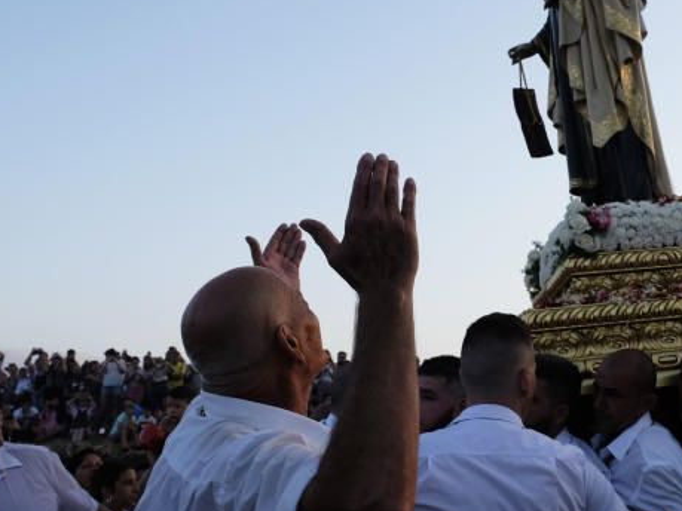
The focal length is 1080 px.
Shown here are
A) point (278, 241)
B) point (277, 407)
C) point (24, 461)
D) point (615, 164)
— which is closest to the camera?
point (277, 407)

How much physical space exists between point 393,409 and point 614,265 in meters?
5.16

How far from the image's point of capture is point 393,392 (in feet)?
6.15

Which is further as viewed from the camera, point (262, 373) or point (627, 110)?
point (627, 110)

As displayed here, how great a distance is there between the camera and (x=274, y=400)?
238cm

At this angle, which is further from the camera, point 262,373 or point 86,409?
point 86,409

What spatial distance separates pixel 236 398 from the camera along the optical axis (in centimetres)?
235

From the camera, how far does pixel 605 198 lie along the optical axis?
808 centimetres

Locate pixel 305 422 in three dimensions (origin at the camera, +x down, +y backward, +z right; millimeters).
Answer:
(354, -2331, -73)

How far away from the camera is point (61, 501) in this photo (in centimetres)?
436

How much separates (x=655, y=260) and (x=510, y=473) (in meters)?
3.80

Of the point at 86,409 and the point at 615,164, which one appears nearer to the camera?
the point at 615,164

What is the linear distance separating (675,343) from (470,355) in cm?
291

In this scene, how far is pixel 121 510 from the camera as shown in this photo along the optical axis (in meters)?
6.63

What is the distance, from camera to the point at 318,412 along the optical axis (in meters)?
9.31

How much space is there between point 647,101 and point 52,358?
1515cm

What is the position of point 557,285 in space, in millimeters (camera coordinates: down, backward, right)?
(200, -6957, 1411)

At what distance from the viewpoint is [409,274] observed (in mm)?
1976

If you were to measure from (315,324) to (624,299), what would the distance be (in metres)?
4.32

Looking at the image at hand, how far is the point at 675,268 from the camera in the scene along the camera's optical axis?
6.76m

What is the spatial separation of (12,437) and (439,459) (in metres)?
14.5

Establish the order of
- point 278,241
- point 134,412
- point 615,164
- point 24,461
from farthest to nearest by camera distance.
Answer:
point 134,412
point 615,164
point 24,461
point 278,241

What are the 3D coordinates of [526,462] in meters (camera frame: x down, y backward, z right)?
(0.64, -3.32, 0.57)
